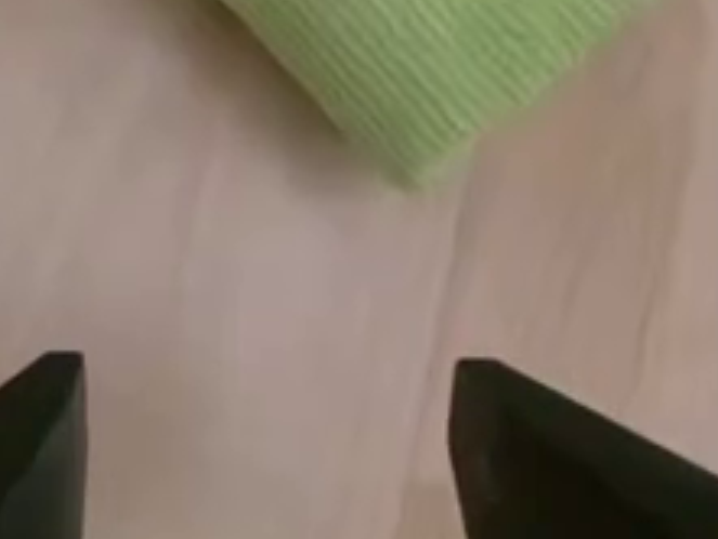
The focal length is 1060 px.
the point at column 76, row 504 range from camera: 0.092 m
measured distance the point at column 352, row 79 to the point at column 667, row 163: 0.076 m
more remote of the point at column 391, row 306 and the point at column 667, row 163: the point at column 667, row 163
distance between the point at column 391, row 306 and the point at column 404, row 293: 0.003 m
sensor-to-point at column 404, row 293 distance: 0.179 m
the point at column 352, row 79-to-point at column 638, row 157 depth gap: 0.047 m
